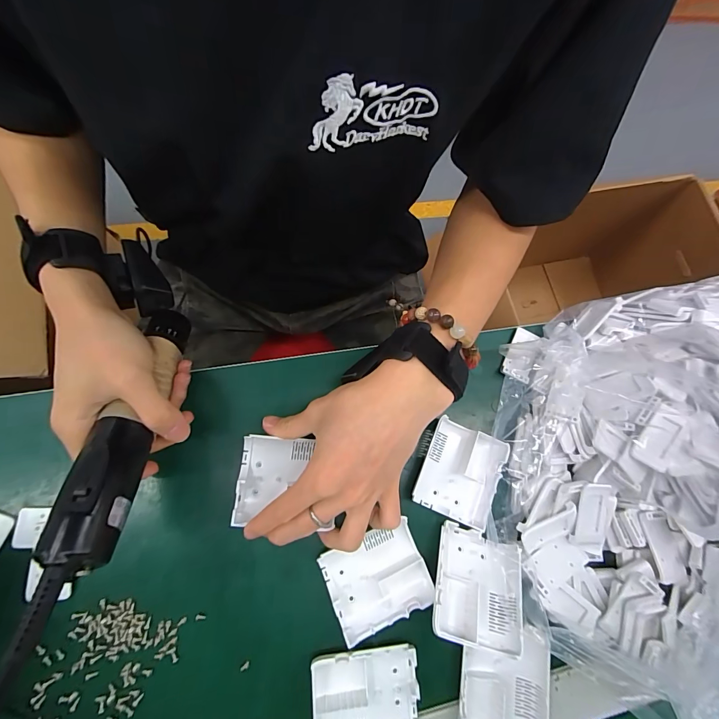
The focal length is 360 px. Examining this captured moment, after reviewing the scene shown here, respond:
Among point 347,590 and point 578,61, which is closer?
point 578,61

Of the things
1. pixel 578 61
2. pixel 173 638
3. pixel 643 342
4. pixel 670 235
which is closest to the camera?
pixel 578 61

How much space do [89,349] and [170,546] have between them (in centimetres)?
16.6

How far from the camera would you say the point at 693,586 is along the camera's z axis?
11.91 inches

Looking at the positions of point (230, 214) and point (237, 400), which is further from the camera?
point (237, 400)

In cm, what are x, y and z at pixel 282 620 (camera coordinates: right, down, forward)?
(-6.1, 20.5, 28.3)

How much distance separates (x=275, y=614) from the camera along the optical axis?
28.3 cm

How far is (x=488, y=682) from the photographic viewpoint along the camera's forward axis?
29.0 centimetres

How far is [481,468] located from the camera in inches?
12.67

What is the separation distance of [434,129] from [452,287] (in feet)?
0.331

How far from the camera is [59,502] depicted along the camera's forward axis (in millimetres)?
206

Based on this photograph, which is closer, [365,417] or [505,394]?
[365,417]

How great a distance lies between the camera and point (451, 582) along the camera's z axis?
0.294 m

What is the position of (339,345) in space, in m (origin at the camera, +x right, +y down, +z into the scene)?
(-0.033, -0.022, 0.574)

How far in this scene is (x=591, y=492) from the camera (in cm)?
30.8

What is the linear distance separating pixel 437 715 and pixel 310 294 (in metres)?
0.441

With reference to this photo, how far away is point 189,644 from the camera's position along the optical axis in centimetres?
27.1

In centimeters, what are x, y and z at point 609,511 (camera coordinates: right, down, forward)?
(21.8, 13.3, 31.5)

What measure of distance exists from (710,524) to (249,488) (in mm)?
381

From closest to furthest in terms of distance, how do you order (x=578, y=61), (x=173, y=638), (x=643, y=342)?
(x=578, y=61), (x=173, y=638), (x=643, y=342)

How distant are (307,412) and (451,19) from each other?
23.9 cm

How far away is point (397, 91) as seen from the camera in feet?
0.653

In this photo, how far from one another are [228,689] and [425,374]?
27.8cm
